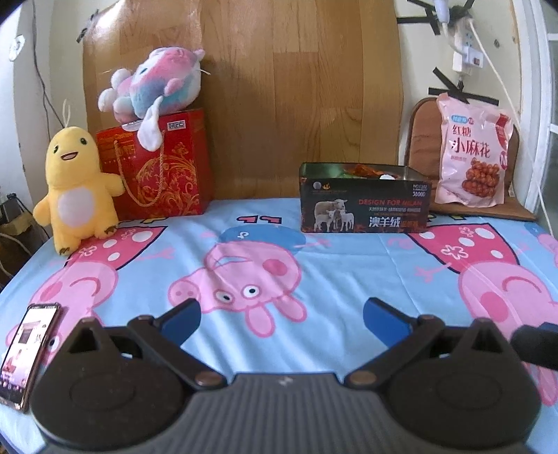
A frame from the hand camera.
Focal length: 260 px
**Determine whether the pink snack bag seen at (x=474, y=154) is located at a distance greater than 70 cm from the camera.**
no

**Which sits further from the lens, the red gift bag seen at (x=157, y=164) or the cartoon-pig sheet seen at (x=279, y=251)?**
red gift bag

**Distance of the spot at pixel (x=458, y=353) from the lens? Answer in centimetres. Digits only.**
6

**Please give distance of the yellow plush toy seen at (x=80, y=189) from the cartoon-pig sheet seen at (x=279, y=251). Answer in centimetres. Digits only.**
35

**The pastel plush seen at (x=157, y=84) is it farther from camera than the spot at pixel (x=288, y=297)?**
yes

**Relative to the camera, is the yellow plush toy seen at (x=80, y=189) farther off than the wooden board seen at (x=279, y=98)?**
no

